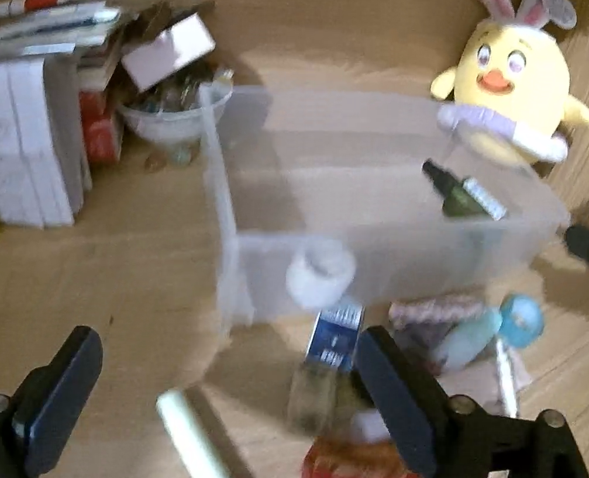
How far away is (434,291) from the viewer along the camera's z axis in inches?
9.35

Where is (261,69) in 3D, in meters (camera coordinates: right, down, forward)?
(-0.030, -0.182, 0.356)

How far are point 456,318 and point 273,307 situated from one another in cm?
11.6

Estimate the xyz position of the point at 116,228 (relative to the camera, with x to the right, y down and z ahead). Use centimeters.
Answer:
(-12.9, -0.7, 23.9)

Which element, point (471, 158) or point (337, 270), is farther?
point (471, 158)

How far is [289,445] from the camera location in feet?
0.54

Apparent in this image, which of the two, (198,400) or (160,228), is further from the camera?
(160,228)

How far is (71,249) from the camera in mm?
219

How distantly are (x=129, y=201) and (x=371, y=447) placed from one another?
0.786ft

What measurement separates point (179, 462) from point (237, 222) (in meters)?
0.17

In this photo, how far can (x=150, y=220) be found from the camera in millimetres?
251

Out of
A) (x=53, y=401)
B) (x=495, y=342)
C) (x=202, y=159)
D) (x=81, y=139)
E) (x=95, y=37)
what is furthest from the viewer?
(x=202, y=159)

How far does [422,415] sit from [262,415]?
0.13m

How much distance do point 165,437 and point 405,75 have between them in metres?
0.45

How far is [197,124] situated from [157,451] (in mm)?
235

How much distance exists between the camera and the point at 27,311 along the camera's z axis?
180mm

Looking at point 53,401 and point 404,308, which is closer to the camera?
point 53,401

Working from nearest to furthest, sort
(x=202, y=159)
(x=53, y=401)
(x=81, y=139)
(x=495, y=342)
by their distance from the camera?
(x=53, y=401) → (x=495, y=342) → (x=81, y=139) → (x=202, y=159)

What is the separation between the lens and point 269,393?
7.19 inches

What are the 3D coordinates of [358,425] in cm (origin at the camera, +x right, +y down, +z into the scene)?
(3.5, 9.1, 16.0)

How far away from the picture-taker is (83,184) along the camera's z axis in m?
0.26

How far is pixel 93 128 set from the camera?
0.783 feet

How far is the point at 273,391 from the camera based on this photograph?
184mm
